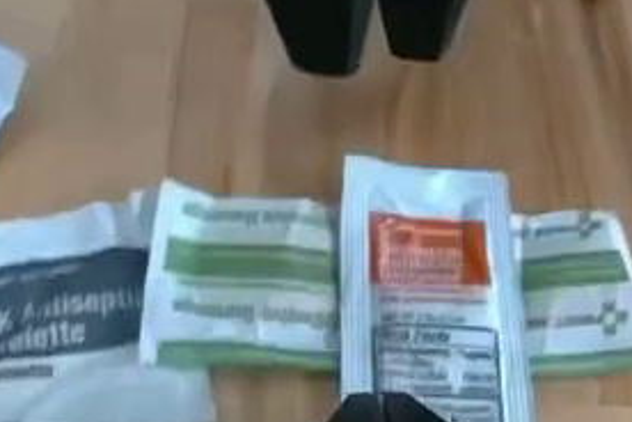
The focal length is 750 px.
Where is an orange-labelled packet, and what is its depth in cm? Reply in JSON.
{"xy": [424, 317], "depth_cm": 12.9}
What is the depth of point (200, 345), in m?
0.12
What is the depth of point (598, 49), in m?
0.17
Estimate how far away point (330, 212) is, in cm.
13.9
